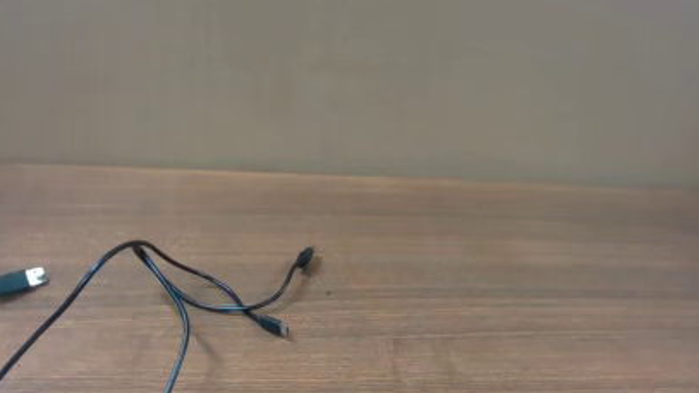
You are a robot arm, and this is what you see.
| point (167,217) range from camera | 0.515 m |
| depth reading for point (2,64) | 0.564 m |
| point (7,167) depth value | 0.588 m |
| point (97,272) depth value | 0.422 m |
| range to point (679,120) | 0.648 m |
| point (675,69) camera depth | 0.621 m |
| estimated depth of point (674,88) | 0.629 m |
